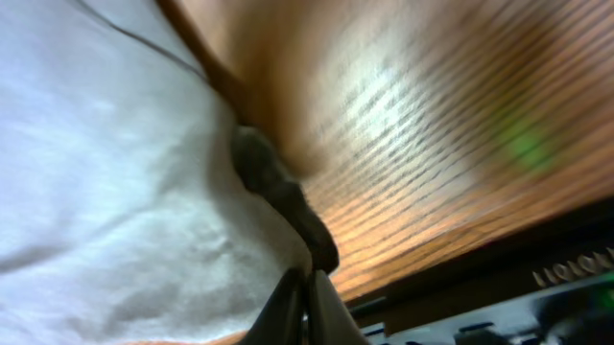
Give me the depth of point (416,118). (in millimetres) Around 101 mm.
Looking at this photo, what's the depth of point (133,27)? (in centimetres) That's 8.7 cm.
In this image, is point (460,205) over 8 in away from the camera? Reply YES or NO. NO
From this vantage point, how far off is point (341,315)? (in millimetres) It's 64 mm away.
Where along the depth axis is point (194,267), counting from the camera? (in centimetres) 15.9 cm, roughly.
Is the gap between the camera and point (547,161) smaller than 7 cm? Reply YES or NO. NO
